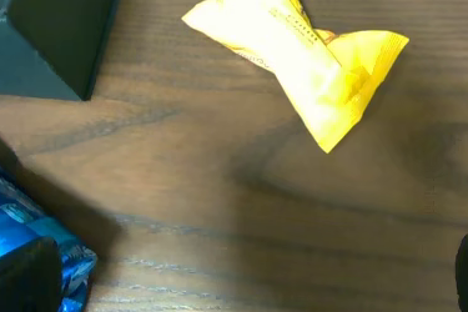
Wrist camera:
Would shoving the yellow wrapper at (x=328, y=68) rightward bring it closer to the middle of the picture? Answer: no
Suppose the image is cut down the middle and the two halves trade places. Would the yellow wrapper then sit in the right-hand half? Answer: no
